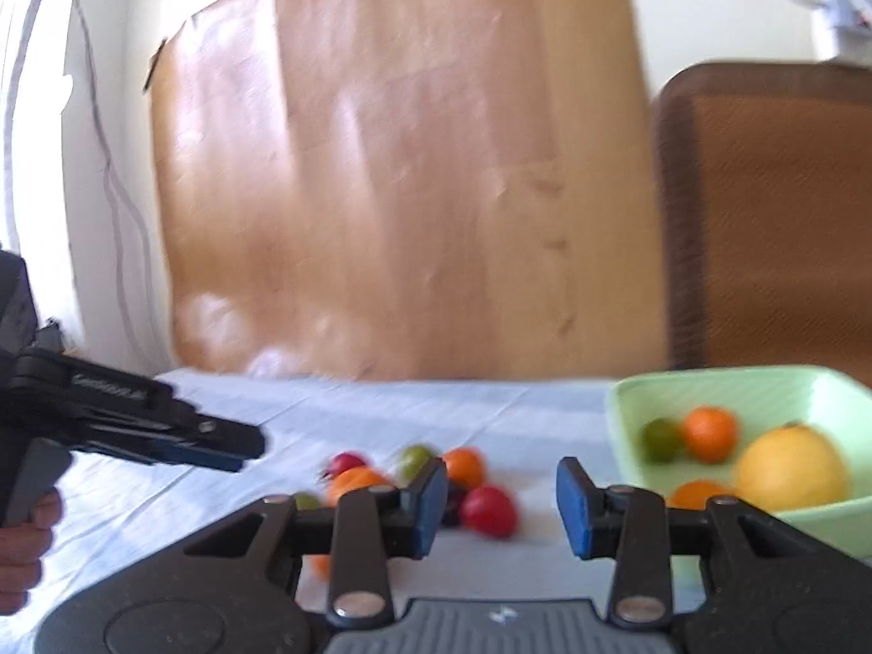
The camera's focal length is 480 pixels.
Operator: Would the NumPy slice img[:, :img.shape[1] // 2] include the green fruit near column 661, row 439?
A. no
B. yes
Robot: A. no
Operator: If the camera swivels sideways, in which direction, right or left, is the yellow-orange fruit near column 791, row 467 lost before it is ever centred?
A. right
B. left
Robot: B. left
